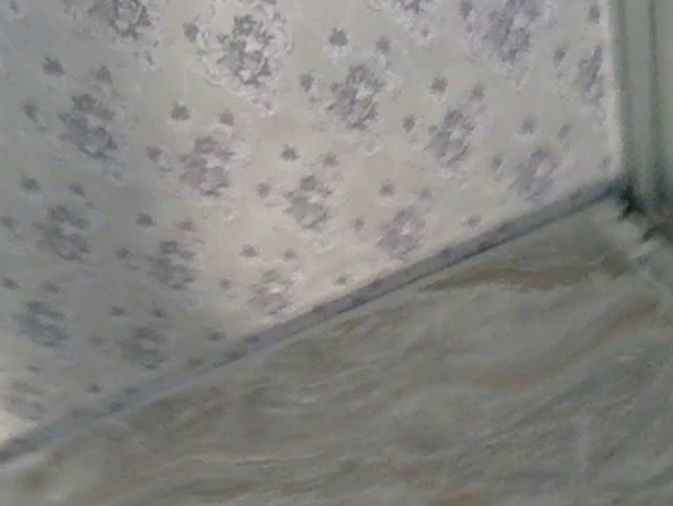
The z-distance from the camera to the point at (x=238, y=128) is 500 mm.
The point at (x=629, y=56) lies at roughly 545 mm from the camera.
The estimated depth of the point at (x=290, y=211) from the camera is 550 mm.
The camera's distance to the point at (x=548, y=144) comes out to 583 mm.
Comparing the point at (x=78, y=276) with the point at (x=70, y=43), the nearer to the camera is the point at (x=70, y=43).
